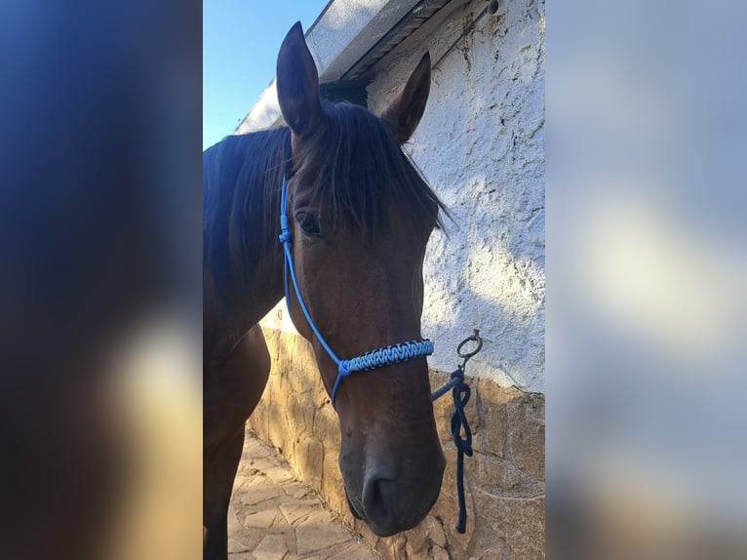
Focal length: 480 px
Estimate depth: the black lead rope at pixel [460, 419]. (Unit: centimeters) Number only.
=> 77.3
